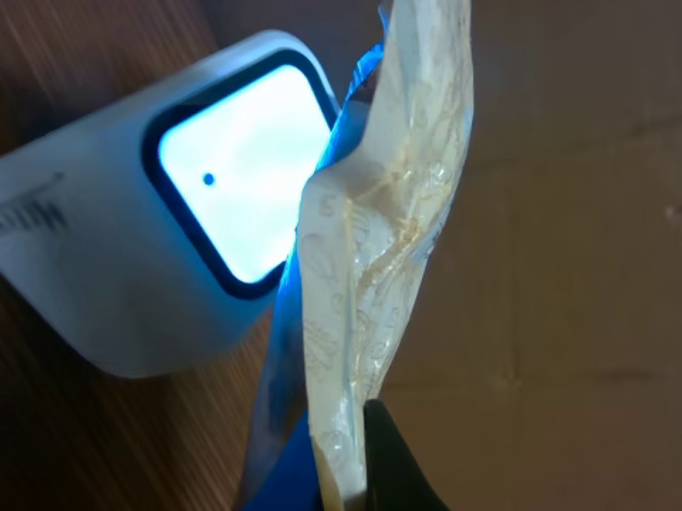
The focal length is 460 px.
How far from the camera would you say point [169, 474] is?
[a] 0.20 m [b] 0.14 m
a

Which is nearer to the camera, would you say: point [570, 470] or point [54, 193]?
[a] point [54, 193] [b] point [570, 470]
a

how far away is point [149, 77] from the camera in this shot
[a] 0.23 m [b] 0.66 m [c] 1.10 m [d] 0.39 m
a

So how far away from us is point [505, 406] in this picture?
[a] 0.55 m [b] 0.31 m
b

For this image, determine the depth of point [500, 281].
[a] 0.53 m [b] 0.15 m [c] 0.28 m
c

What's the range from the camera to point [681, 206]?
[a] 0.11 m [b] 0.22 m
b

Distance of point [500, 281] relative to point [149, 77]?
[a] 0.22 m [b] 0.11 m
a

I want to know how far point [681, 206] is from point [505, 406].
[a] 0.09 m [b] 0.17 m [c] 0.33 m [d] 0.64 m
b

